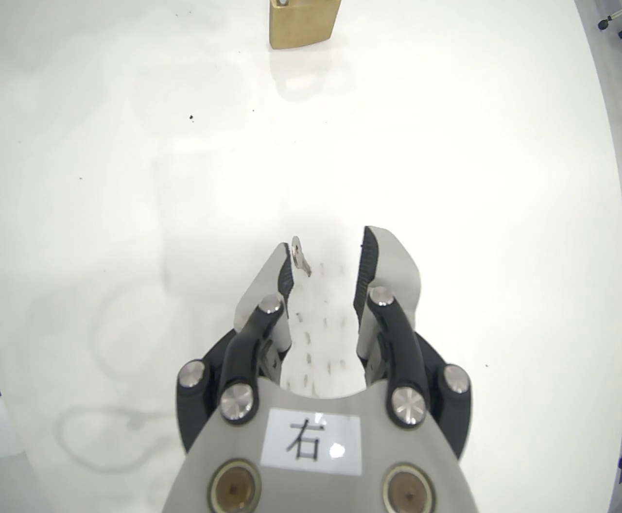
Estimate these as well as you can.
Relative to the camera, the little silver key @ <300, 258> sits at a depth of 15.2 cm.
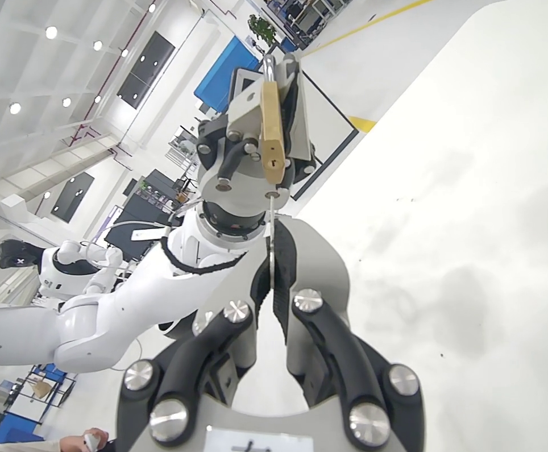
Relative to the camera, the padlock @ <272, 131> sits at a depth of 12.8 cm.
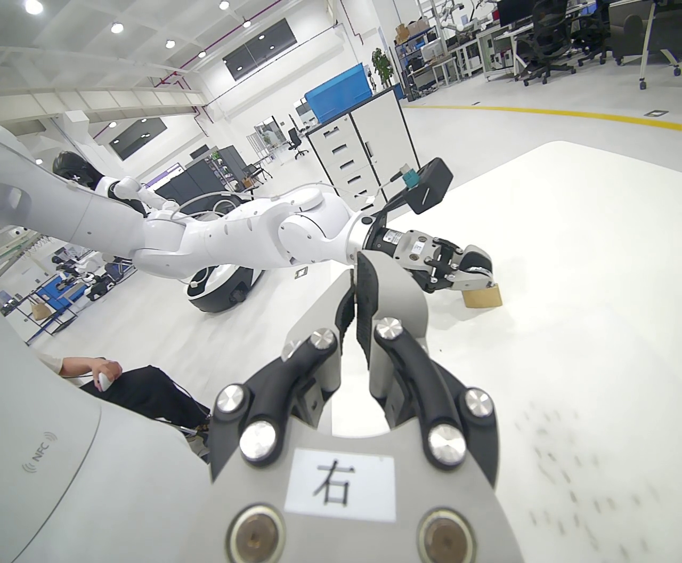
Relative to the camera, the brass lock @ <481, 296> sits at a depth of 32.6 cm.
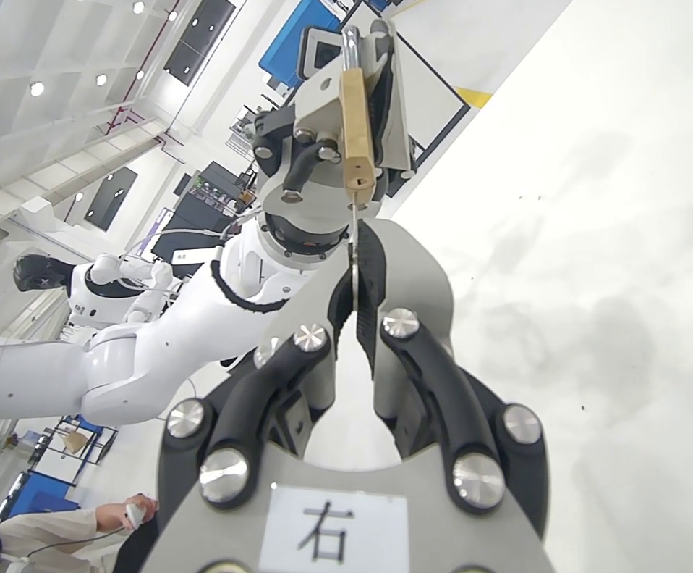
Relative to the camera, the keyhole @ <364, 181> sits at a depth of 11.9 cm.
